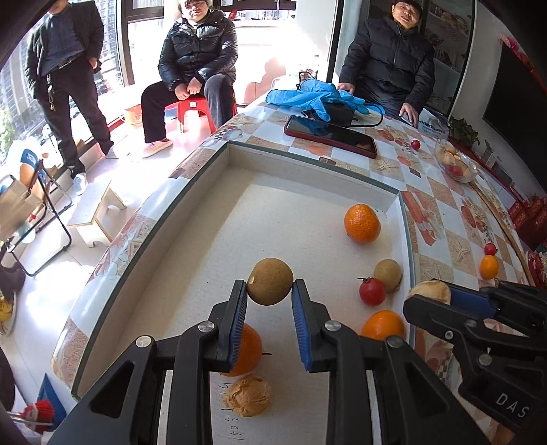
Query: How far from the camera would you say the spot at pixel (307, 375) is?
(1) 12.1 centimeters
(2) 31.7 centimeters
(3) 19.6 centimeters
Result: 1
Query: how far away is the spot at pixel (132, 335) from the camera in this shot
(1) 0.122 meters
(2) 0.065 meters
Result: 1
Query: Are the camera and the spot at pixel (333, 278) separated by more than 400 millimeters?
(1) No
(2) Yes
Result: 1
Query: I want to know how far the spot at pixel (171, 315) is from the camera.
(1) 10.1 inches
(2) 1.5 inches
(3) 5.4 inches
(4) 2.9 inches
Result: 3
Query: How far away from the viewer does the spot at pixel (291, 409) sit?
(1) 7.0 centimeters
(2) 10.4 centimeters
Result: 2
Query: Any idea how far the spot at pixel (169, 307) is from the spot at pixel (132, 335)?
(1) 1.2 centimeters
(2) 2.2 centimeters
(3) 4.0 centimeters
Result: 3
